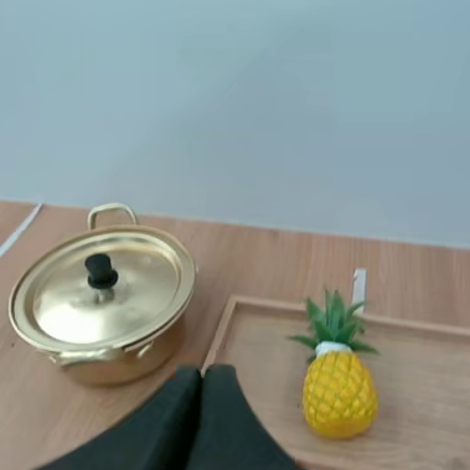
Q: If someone pokes the left side of the gold lid from the camera's perspective, does it slide farther or closer with respect to the toy pineapple?
A: closer
Q: If the toy pineapple were turned to face away from the gold lid, which way would it face in the image, right or left?
A: right
Q: If the robot collected items in top-down order as shown in the photo, which of the toy pineapple or the gold lid would be collected earlier?
A: the gold lid
Q: Sweeping a ruler's edge top-to-bottom across the picture, which object does it meet first, the gold lid or the toy pineapple?
A: the gold lid
